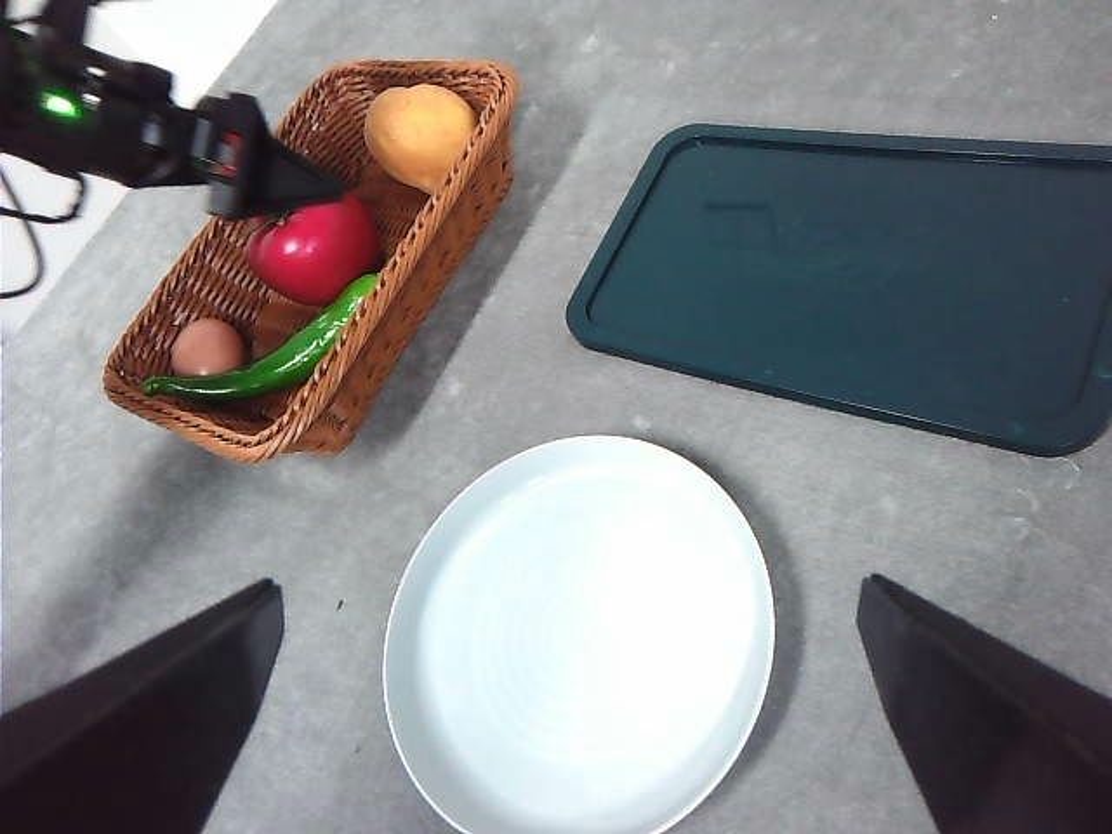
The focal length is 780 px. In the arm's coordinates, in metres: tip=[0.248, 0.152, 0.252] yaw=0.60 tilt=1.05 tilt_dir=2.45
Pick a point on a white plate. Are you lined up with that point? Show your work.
White plate: at (579, 635)
Going straight down, the gripper lands at: (827, 817)
Error right in the picture ≈ -0.094 m
Error up in the picture ≈ 0.077 m
Picture right, in the arm's axes = (cos(yaw), sin(yaw)) = (cos(0.60), sin(0.60)) = (0.825, 0.565)
Picture up, in the arm's axes = (-sin(yaw), cos(yaw)) = (-0.565, 0.825)
Move = error right × picture right + error up × picture up = -0.094 × (0.825, 0.565) + 0.077 × (-0.565, 0.825) = (-0.121, 0.010) m
Target = tip + move = (0.248, 0.152) + (-0.121, 0.010) = (0.127, 0.162) m
Length of the move = √((-0.121)² + 0.010²) = 0.121 m
Lined up (within 0.02 m)? 0.121 ≥ 0.02, so no
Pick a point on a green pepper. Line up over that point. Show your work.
Green pepper: at (277, 358)
Going straight down, the gripper lands at: (827, 817)
Error right in the picture ≈ -0.264 m
Error up in the picture ≈ 0.251 m
Picture right, in the arm's axes = (cos(yaw), sin(yaw)) = (cos(0.60), sin(0.60)) = (0.825, 0.565)
Picture up, in the arm's axes = (-sin(yaw), cos(yaw)) = (-0.565, 0.825)
Move = error right × picture right + error up × picture up = -0.264 × (0.825, 0.565) + 0.251 × (-0.565, 0.825) = (-0.360, 0.058) m
Target = tip + move = (0.248, 0.152) + (-0.360, 0.058) = (-0.112, 0.210) m
Length of the move = √((-0.360)² + 0.058²) = 0.365 m
Lined up before moving (within 0.02 m)? 0.365 ≥ 0.02, so no
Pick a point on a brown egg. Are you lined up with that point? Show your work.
Brown egg: at (204, 348)
Going straight down, the gripper lands at: (827, 817)
Error right in the picture ≈ -0.324 m
Error up in the picture ≈ 0.275 m
Picture right, in the arm's axes = (cos(yaw), sin(yaw)) = (cos(0.60), sin(0.60)) = (0.825, 0.565)
Picture up, in the arm's axes = (-sin(yaw), cos(yaw)) = (-0.565, 0.825)
Move = error right × picture right + error up × picture up = -0.324 × (0.825, 0.565) + 0.275 × (-0.565, 0.825) = (-0.423, 0.044) m
Target = tip + move = (0.248, 0.152) + (-0.423, 0.044) = (-0.175, 0.196) m
Length of the move = √((-0.423)² + 0.044²) = 0.425 m
Lined up (within 0.02 m)? 0.425 ≥ 0.02, so no
